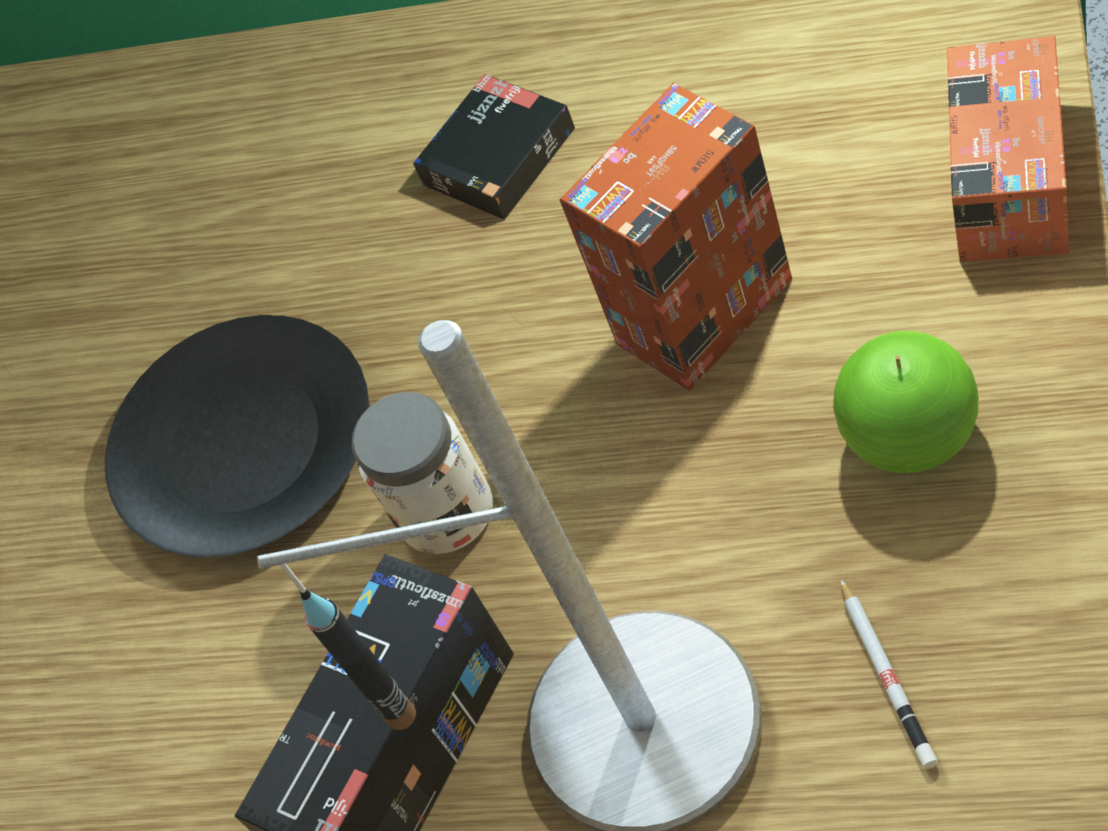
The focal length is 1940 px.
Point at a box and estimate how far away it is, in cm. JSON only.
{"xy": [680, 234], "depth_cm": 112.2}
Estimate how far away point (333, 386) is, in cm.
128.2
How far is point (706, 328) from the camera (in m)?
1.20
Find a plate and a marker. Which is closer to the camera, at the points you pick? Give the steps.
Plate: pixel (235, 436), depth: about 129.0 cm
Marker: pixel (357, 660), depth: about 93.4 cm
Compare the depths: 93.4 < 129.0
Closer to the camera: marker
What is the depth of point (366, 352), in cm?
130.5
